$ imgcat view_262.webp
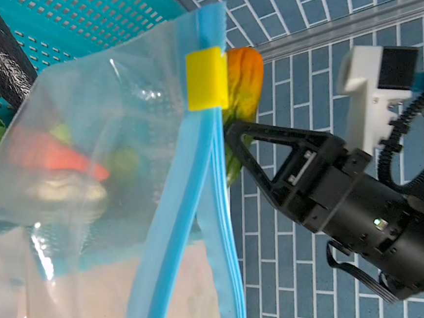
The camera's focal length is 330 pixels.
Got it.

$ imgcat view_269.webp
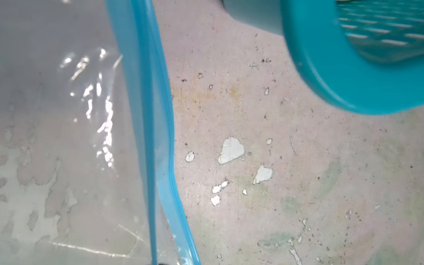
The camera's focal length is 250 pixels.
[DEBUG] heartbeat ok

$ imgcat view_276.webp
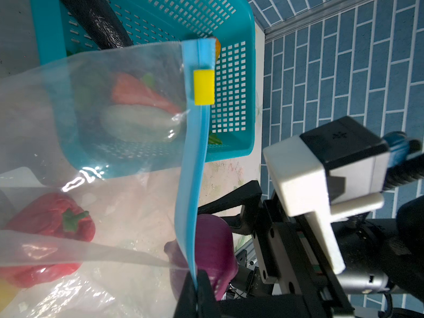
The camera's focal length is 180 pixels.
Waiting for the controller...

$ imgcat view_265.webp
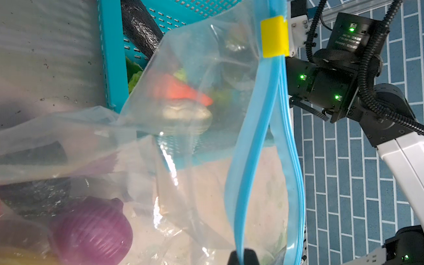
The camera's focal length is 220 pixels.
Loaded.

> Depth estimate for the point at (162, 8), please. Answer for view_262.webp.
About 39.5 centimeters
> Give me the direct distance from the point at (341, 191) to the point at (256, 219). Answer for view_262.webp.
About 61.6 centimeters
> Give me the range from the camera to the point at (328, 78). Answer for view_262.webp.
About 84.6 centimeters
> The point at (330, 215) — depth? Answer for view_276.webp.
About 9.1 centimeters
